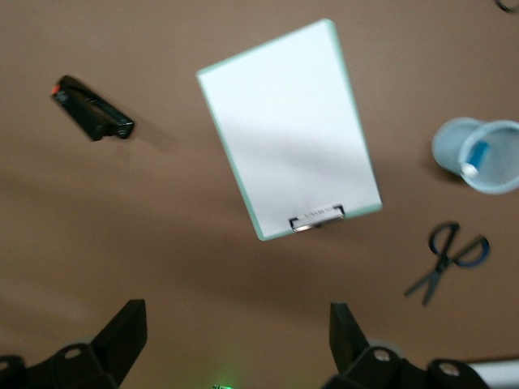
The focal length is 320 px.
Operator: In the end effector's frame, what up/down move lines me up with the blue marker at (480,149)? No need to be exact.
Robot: up 0.09 metres
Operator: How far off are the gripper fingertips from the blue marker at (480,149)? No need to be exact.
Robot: 0.45 metres
